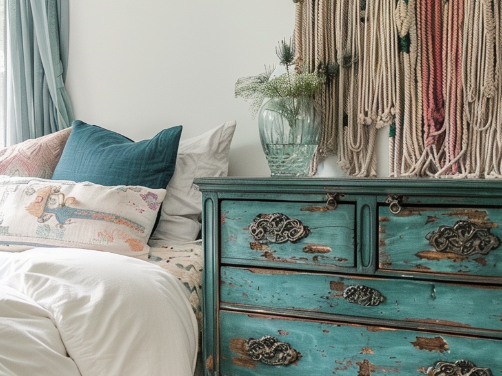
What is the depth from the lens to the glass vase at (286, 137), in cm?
200.4
